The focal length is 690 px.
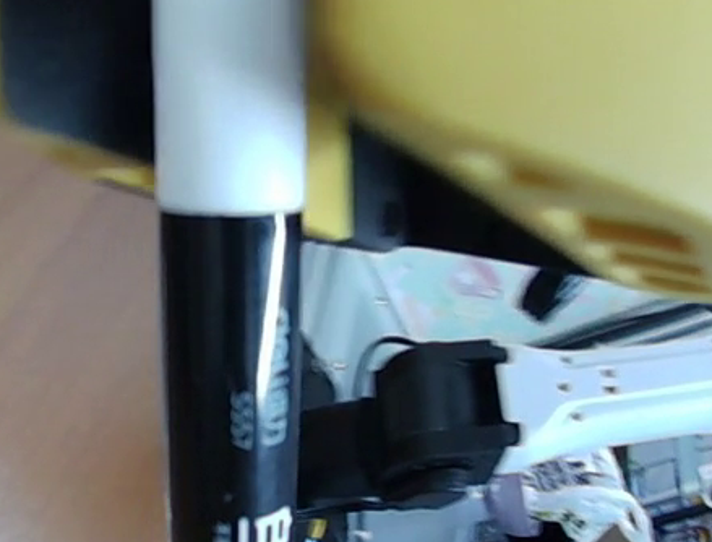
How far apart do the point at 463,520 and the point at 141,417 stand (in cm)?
54.8

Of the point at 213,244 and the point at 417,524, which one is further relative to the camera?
the point at 417,524

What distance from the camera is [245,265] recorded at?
6.3cm

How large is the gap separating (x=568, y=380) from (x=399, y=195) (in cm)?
28.2

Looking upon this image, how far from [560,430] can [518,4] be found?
354 millimetres

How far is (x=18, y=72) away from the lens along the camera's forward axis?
58 mm

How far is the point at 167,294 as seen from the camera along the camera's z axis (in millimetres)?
66

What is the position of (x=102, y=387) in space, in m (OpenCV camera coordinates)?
(-0.117, 0.054, 0.300)

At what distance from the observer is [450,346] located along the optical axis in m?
0.375

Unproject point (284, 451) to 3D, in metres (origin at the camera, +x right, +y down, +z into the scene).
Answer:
(-0.007, 0.019, 0.070)

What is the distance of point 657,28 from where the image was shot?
0.033 m

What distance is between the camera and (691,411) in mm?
357

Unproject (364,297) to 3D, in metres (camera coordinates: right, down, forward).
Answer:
(0.007, 0.025, 0.647)

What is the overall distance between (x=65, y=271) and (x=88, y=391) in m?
0.057

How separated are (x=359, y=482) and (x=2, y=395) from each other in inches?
8.14

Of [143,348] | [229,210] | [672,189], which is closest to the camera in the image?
[672,189]

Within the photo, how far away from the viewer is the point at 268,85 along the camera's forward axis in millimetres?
61

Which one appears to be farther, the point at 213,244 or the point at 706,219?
the point at 213,244

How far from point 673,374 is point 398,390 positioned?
16.8cm

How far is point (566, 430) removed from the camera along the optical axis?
35.7cm

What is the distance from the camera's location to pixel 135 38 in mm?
63

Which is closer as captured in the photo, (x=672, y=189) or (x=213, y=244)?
(x=672, y=189)

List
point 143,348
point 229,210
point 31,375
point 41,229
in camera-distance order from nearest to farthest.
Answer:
point 229,210
point 31,375
point 41,229
point 143,348
